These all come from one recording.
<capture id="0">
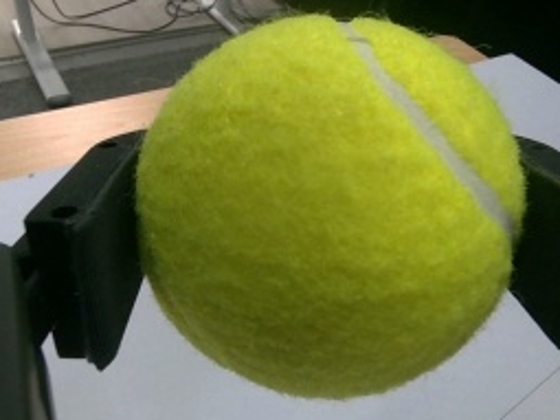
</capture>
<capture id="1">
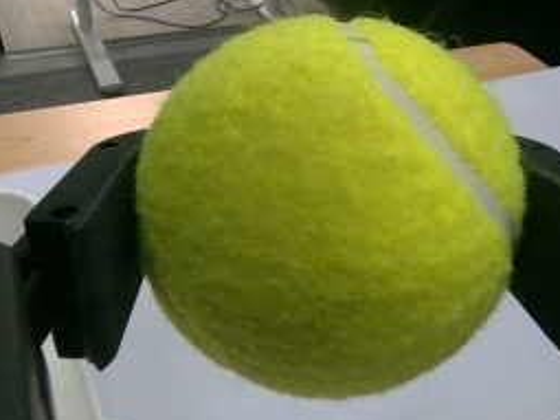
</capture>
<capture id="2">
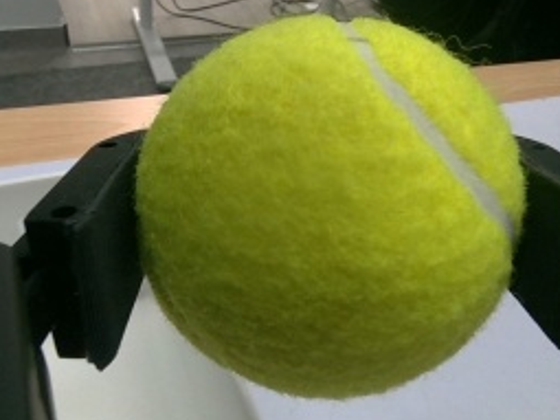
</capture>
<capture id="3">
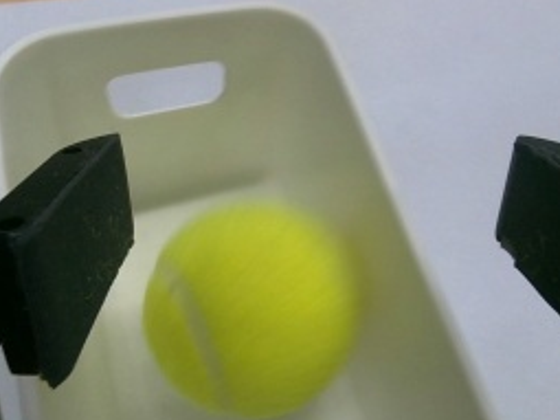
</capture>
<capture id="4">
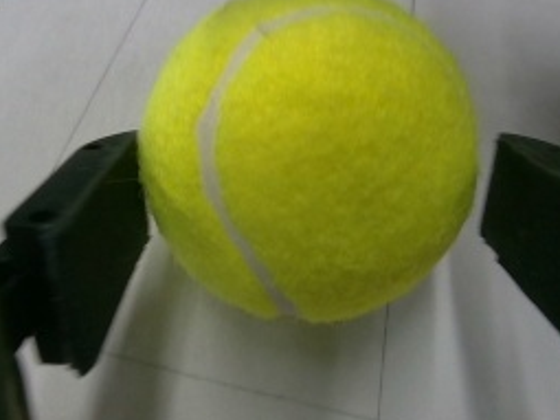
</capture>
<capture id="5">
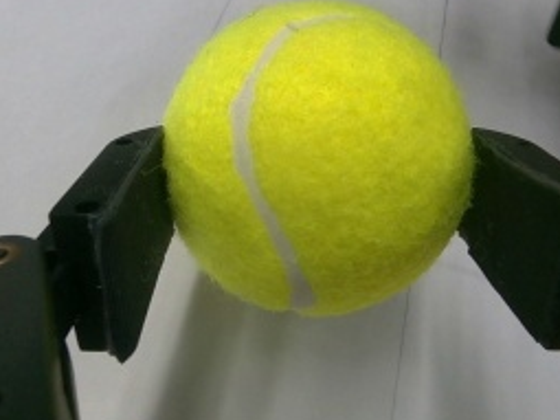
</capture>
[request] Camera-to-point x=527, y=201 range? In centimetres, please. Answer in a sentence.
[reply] From the look of it, point x=527, y=201 is 7.7 cm from the camera.
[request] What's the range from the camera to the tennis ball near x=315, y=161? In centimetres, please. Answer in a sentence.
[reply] In this image, the depth of the tennis ball near x=315, y=161 is roughly 6.9 cm.
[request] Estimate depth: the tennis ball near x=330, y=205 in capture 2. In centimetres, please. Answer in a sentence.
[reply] The tennis ball near x=330, y=205 in capture 2 sits 5.2 cm from the camera.
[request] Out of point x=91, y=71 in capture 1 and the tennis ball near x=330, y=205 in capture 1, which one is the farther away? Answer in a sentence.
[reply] Between the tennis ball near x=330, y=205 in capture 1 and point x=91, y=71 in capture 1, the one that lies farther from the camera is point x=91, y=71 in capture 1.
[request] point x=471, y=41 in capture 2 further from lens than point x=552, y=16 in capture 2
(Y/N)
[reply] Y.
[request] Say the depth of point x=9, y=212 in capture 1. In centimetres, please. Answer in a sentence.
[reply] From the look of it, point x=9, y=212 in capture 1 is 20.7 cm from the camera.
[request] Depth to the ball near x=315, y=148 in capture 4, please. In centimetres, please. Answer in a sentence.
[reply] The ball near x=315, y=148 in capture 4 has a depth from the camera of 7.0 cm.
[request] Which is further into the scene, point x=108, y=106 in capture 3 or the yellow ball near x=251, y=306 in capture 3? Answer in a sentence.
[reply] In terms of distance to the camera, between point x=108, y=106 in capture 3 and the yellow ball near x=251, y=306 in capture 3 the larger belongs to point x=108, y=106 in capture 3.
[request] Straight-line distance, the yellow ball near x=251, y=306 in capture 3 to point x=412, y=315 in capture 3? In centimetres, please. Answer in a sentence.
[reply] From the yellow ball near x=251, y=306 in capture 3 to point x=412, y=315 in capture 3 it is 4.7 cm.
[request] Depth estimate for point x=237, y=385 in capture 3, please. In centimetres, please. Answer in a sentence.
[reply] The estimated depth of point x=237, y=385 in capture 3 from the camera is 14.0 cm.
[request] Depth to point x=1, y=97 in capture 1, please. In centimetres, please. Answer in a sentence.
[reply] The distance from the camera to point x=1, y=97 in capture 1 is 141.9 cm.
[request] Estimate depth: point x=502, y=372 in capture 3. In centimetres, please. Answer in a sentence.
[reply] The image puts point x=502, y=372 in capture 3 at a depth of 20.2 cm.
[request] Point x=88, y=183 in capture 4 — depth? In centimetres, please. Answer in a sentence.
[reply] Relative to the camera, point x=88, y=183 in capture 4 sits at a depth of 7.8 cm.
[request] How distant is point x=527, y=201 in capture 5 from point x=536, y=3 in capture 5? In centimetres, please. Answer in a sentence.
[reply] Point x=527, y=201 in capture 5 lies at a distance from point x=536, y=3 in capture 5 of about 21.2 cm.
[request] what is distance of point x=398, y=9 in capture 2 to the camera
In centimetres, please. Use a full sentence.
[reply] The distance from the camera to point x=398, y=9 in capture 2 comes out to 197.0 cm.
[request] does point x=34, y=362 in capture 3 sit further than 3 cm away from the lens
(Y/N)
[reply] Y.
